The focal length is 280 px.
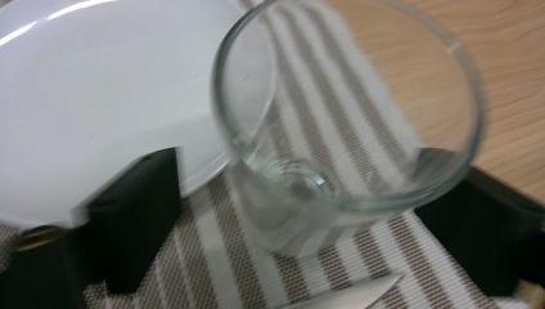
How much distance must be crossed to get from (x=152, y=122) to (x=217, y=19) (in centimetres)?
9.8

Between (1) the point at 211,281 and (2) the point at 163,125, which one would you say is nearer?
(1) the point at 211,281

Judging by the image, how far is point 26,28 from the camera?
7.89 inches

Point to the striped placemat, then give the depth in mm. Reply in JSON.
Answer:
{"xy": [359, 256], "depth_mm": 152}

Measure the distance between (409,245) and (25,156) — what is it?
22.9cm

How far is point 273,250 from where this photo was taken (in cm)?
15.1

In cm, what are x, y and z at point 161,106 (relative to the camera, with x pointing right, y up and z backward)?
(-7.4, 3.2, -18.6)

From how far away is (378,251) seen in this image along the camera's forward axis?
0.505 feet

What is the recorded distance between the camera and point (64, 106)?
0.599 feet

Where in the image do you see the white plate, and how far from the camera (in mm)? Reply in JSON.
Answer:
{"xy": [97, 97], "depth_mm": 187}

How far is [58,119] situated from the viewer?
178 mm

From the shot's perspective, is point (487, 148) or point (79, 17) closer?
point (487, 148)

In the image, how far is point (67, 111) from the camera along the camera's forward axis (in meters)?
0.181

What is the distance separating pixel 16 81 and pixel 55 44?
38 millimetres

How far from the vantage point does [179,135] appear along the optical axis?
0.177 meters

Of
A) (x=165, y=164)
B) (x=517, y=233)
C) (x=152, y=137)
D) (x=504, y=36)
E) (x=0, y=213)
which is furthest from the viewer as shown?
(x=504, y=36)

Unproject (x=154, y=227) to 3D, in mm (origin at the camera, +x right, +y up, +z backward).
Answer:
(-32, -20, -76)

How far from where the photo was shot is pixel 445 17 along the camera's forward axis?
0.792ft

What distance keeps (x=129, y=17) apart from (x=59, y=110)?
0.297 ft
